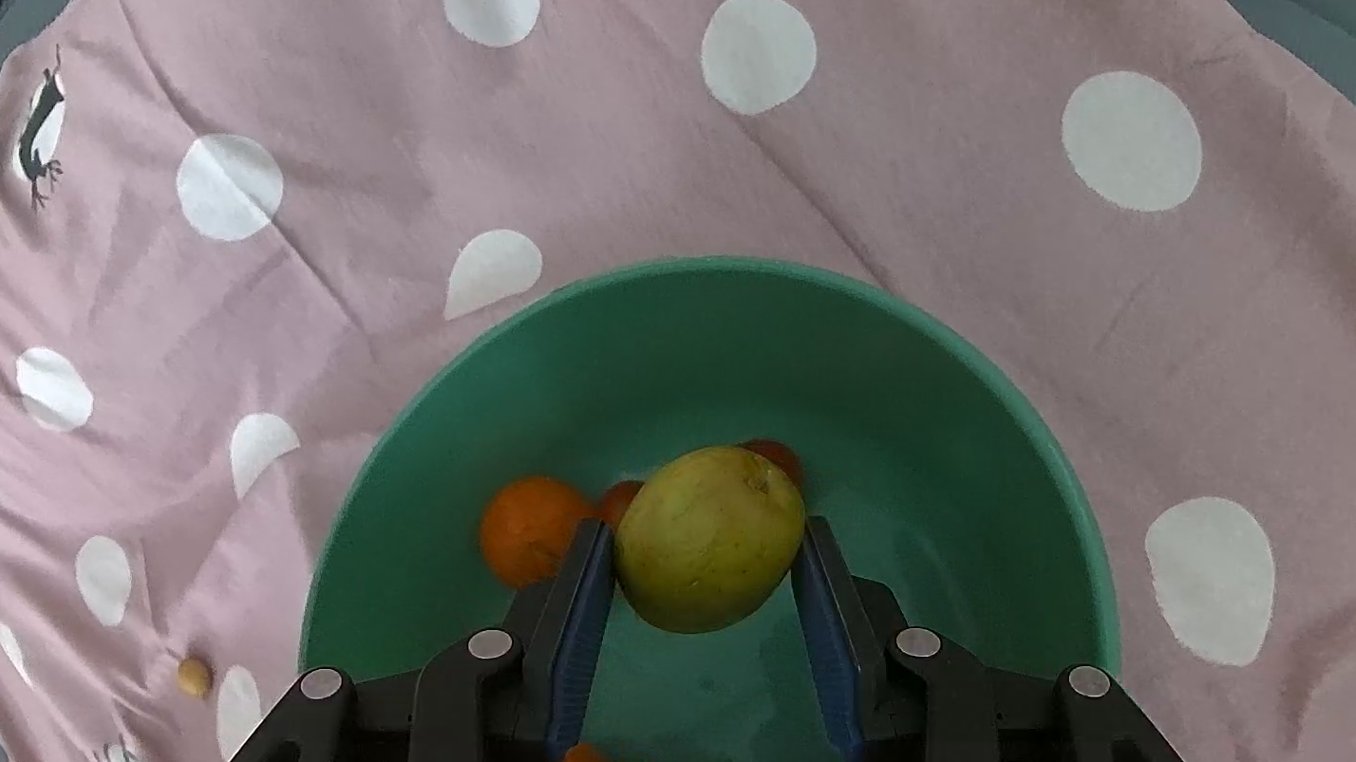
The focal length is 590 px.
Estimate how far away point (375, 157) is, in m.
0.288
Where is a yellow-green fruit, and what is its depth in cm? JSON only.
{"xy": [712, 530], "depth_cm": 10.1}
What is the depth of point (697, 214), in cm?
29.4
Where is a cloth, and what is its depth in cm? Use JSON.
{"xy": [522, 21], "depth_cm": 29.9}
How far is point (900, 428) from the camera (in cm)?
15.1
